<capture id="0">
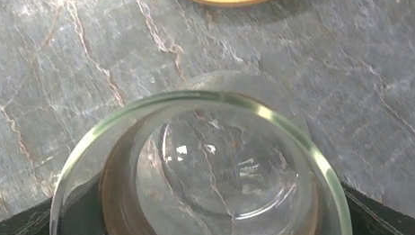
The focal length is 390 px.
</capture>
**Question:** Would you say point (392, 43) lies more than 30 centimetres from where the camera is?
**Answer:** no

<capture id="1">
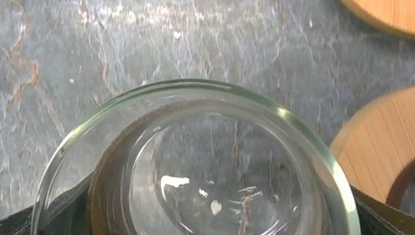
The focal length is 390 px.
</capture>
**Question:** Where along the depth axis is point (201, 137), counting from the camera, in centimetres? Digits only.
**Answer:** 22

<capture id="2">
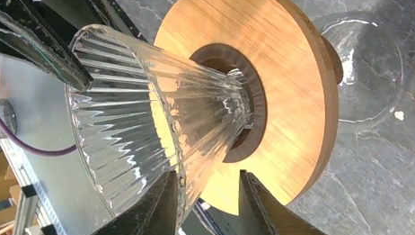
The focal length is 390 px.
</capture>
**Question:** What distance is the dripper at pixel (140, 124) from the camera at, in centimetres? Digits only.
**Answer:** 20

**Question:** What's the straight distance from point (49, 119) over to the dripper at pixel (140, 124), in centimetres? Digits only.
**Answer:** 59

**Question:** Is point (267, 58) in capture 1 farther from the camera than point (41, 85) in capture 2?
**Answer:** no

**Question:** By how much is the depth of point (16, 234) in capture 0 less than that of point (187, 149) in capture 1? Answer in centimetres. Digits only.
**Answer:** 13

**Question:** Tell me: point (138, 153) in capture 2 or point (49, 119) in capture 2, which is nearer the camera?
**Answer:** point (138, 153) in capture 2

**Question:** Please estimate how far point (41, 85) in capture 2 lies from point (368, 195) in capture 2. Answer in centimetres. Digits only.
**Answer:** 62

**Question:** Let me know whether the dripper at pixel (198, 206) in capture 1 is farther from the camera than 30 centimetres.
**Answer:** no

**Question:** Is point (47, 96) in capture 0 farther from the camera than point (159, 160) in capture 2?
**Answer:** yes

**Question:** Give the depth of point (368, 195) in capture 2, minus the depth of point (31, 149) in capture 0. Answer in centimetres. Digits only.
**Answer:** 7

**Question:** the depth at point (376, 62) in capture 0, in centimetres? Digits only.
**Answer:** 21

